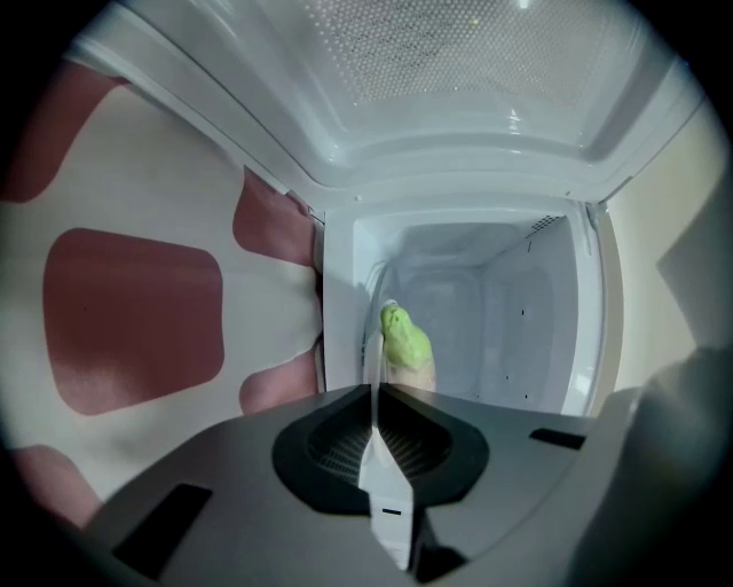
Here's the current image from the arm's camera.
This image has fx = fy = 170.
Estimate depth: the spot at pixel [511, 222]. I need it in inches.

~4.7 in

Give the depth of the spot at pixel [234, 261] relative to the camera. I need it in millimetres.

~83 mm

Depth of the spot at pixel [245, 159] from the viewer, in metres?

~0.072 m

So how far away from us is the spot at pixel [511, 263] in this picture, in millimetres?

~201 mm

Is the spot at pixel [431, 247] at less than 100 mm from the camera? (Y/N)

N

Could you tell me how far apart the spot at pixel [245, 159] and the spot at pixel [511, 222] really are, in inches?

~8.0 in

